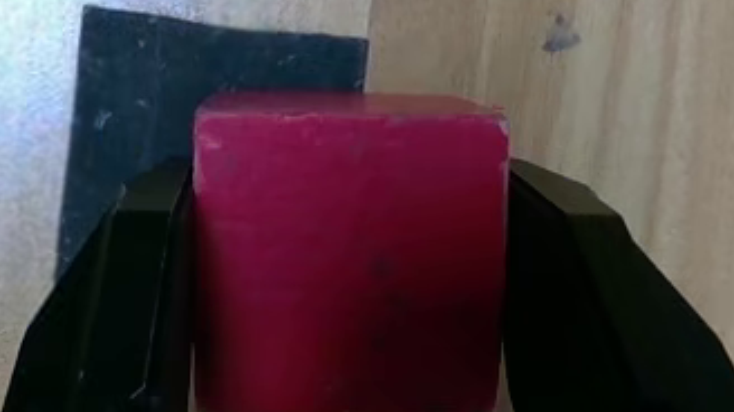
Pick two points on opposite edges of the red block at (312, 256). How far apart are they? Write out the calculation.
Real span ~ 3.9 cm
Endpoints: (198, 256), (504, 256)
Span in the image = 504 - 198 = 306 px
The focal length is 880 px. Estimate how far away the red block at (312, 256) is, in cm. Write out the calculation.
Depth = focal length * real span / span in the image = 880 * 3.9 / 306 = 11.2 cm
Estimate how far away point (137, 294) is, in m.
0.092
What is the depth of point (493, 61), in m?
0.156
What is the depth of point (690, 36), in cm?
16.0
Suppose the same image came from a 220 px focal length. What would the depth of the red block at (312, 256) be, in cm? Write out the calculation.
Depth = focal length * real span / span in the image = 220 * 3.9 / 306 = 2.8 cm
